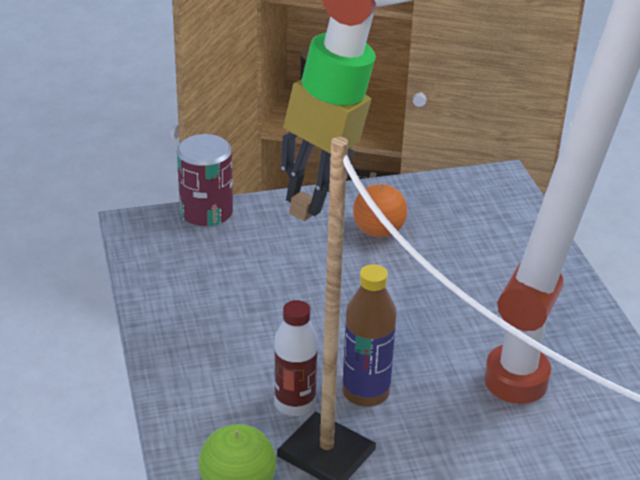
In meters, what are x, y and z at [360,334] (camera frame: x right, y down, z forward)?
(0.045, 0.105, 1.363)

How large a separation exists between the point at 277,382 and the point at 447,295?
0.997 ft

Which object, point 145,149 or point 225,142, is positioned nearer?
point 225,142

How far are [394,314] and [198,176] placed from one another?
40.4cm

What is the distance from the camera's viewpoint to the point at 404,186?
178.7 centimetres

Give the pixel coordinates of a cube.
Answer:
(301, 206)

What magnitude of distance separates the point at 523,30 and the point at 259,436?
1.280 metres

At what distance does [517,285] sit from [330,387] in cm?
23.8

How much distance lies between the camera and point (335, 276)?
120.3 cm

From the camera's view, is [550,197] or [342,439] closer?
[550,197]

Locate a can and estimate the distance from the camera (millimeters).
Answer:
[205, 180], 1643 millimeters

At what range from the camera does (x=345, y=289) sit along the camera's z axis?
5.236 feet

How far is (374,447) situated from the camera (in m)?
1.365

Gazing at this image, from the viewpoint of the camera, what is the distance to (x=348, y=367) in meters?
1.405

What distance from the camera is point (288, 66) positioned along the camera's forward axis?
9.094ft

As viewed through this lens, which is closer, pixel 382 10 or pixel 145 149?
pixel 382 10

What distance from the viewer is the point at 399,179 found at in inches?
70.91

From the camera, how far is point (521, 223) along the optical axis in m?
1.722

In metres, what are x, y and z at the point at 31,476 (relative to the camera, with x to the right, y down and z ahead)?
(-0.532, 0.436, 2.268)
